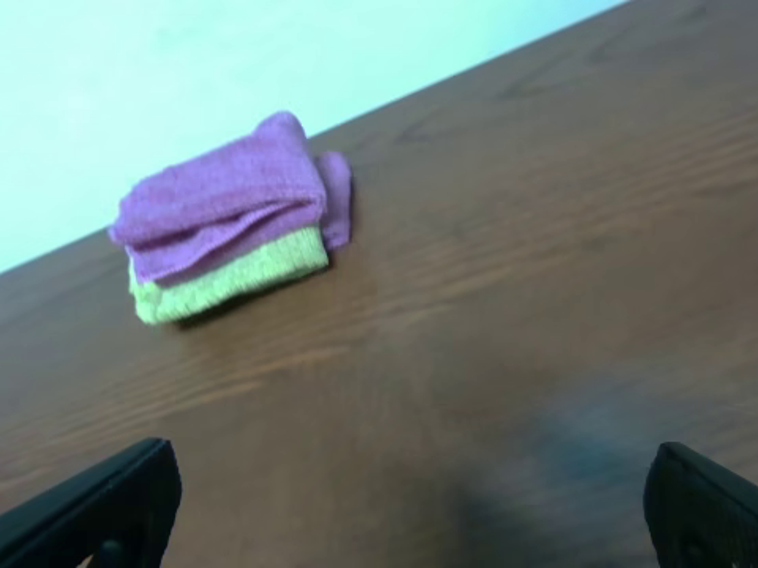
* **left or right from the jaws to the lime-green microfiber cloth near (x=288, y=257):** Left
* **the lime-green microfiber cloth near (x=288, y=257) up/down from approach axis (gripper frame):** Down by 0.08 m
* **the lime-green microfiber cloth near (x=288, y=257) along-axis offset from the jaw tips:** 0.28 m
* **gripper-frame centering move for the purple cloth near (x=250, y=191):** Left by 0.11 m / down by 0.03 m
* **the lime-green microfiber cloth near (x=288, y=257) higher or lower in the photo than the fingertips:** Higher
